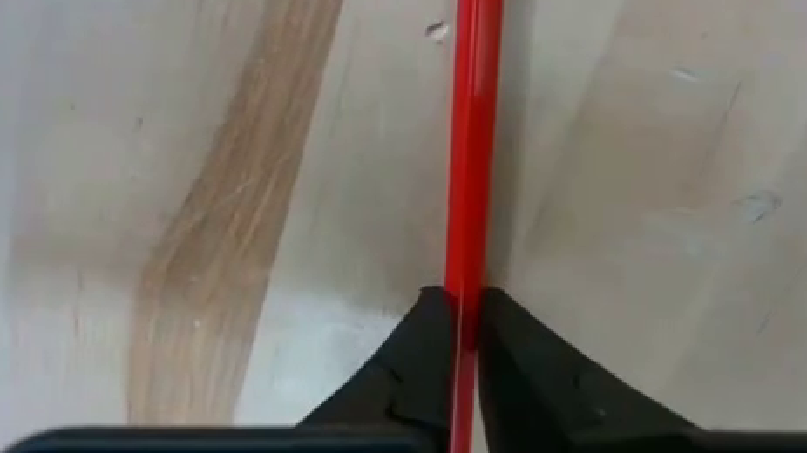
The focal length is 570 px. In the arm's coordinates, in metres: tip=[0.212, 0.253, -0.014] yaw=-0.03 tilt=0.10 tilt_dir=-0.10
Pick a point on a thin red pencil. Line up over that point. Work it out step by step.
Thin red pencil: pixel (462, 277)
Spot straight below the gripper: (474, 317)
Offset right in the image ≈ -0.002 m
Offset up in the image ≈ 0.011 m
Image right, in the arm's axes = (cos(yaw), sin(yaw)) = (cos(-0.03), sin(-0.03)) = (1.000, -0.030)
Image up, in the arm's axes = (-sin(yaw), cos(yaw)) = (0.030, 1.000)
Move = offset right × image right + offset up × image up = -0.002 × (1.000, -0.030) + 0.011 × (0.030, 1.000) = (-0.002, 0.011) m
New position = tip + move = (0.212, 0.253) + (-0.002, 0.011) = (0.210, 0.264) m
Length of the move = √((-0.002)² + 0.011²) = 0.011 m
Lined up before moving (within 0.02 m)? 0.011 < 0.02, so yes
